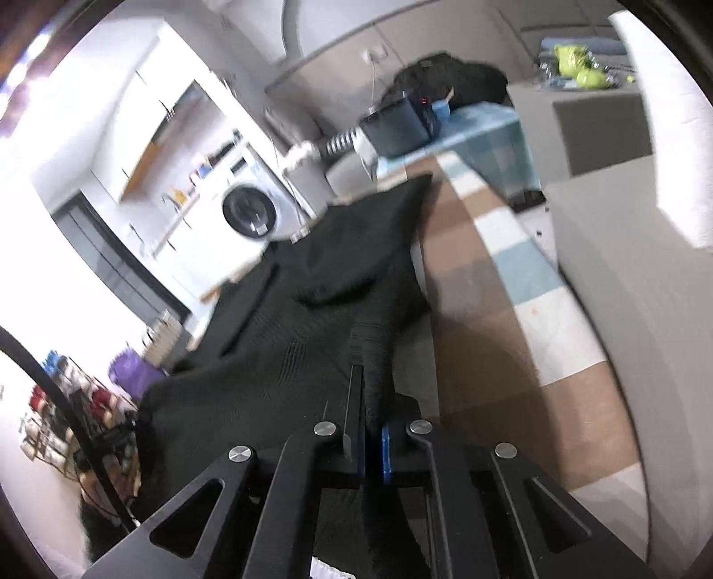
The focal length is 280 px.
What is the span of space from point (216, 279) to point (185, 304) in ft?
2.01

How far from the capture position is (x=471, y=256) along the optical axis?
0.25m

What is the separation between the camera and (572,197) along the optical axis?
143 mm

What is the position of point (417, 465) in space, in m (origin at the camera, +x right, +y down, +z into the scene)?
(0.015, 0.046, 0.069)

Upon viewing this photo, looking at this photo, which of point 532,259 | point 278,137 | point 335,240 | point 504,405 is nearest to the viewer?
point 504,405

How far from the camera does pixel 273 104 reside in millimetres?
1785

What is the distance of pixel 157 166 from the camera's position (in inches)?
84.97

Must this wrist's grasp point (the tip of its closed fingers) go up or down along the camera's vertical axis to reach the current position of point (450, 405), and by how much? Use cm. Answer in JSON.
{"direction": "down", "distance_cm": 2.9}

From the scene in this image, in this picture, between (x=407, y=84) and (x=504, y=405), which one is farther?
(x=407, y=84)

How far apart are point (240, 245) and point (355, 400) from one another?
2.54 meters

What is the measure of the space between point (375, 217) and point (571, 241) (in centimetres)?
27.4

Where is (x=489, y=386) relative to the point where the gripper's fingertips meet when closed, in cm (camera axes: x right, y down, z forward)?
(7.9, 1.5, 3.1)

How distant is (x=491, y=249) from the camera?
23.9 cm

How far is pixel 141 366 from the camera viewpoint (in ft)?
4.19

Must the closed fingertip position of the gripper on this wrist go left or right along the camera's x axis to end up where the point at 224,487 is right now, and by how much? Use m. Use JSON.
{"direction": "left", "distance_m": 0.039}

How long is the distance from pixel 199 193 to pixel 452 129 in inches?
81.67

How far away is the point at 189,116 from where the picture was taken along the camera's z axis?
1816mm

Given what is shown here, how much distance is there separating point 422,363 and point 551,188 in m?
0.17

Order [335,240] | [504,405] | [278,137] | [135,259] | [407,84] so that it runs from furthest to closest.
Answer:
1. [135,259]
2. [278,137]
3. [407,84]
4. [335,240]
5. [504,405]

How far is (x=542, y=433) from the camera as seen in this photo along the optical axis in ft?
0.39

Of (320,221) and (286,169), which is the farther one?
(286,169)

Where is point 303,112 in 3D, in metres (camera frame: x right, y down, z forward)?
(-0.522, -1.623, 1.799)

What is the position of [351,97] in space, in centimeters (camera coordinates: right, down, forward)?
(-12.3, -176.6, 179.4)

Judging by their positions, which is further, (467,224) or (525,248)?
(467,224)

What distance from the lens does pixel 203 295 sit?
283.1cm

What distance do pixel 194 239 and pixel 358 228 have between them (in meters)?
2.60

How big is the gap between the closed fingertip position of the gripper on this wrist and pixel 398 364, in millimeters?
89
